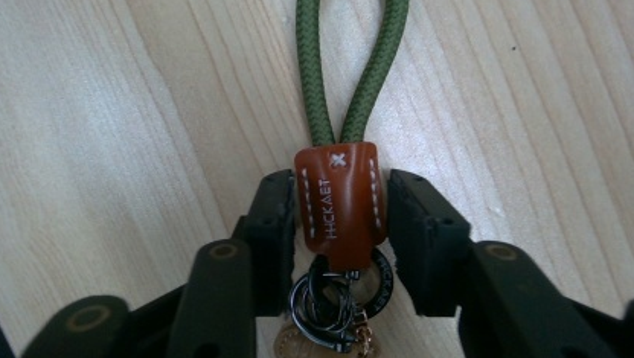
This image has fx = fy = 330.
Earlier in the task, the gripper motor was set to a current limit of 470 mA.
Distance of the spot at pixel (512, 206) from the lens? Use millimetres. 110 millimetres.
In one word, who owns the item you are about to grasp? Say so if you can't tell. Unknown
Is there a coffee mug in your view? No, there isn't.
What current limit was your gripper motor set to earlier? 470 mA
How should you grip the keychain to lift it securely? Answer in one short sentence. Close your fingers gently but firmly on the sides of the leather piece, then lift slowly.
